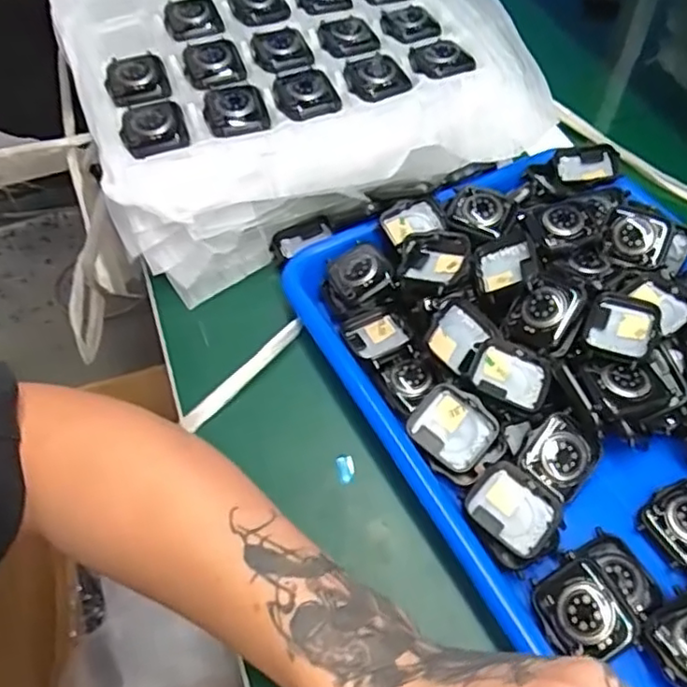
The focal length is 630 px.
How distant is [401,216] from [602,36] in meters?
0.690

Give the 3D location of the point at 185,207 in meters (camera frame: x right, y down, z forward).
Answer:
(-0.092, -0.082, 0.394)

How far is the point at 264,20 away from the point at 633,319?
0.338m

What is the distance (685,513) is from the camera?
0.298 m

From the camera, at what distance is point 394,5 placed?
1.560ft

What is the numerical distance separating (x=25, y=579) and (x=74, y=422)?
70.7cm

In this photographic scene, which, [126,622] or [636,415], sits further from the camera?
[126,622]

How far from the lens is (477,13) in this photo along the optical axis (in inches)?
18.39

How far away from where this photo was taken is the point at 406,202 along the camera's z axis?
1.344 ft

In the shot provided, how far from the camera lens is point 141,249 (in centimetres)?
40.8

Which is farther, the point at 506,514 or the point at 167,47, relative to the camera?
the point at 167,47

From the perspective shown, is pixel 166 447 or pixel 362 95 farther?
pixel 362 95

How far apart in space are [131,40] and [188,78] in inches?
2.50

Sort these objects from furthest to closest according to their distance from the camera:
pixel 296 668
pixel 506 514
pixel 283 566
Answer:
pixel 506 514, pixel 283 566, pixel 296 668

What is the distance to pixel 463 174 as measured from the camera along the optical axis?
431mm

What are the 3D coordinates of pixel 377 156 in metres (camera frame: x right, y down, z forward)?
(0.023, -0.118, 0.398)

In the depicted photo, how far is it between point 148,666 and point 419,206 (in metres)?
0.770

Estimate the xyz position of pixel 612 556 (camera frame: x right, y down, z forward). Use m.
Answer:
(0.131, 0.103, 0.290)

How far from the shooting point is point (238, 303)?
0.420 m

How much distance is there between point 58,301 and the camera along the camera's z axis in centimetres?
147.6

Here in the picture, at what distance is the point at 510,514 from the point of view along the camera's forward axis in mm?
306

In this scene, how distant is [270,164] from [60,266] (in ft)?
4.018

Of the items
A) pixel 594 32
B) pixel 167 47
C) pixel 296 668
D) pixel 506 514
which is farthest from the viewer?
pixel 594 32
